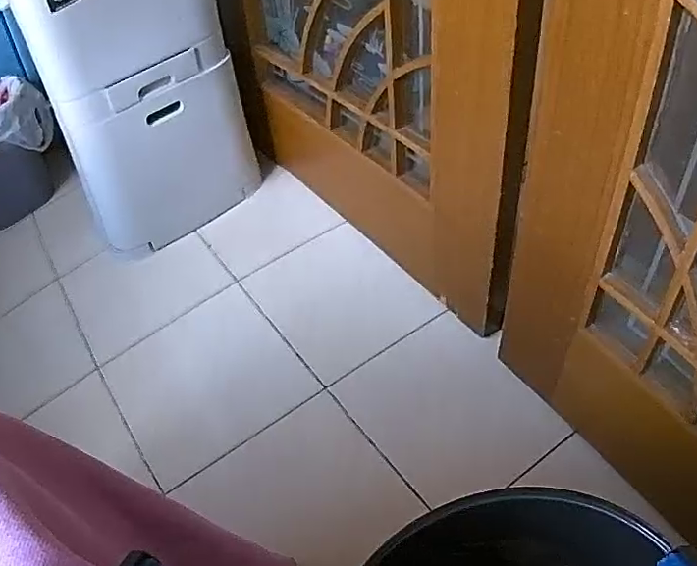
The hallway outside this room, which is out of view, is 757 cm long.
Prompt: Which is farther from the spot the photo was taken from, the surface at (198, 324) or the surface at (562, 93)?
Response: The surface at (198, 324)

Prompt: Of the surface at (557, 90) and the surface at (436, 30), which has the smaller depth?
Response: The surface at (557, 90)

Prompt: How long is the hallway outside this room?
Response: The hallway is 757 cm long.

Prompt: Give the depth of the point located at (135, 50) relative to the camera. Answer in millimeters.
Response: 907 millimetres

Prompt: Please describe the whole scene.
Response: The view looks down at a pale tiled floor with dark lines between the tiles. Brown wooden doors with patterned glass panels stand on the right, and a tall white unit is at the upper left beside a bin with a plastic bag in it. Pinkish fabric and the rim of a round black container show along the bottom edge.

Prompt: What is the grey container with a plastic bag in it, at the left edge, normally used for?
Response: Holding rubbish.

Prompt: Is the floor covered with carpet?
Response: No, it is tiled.

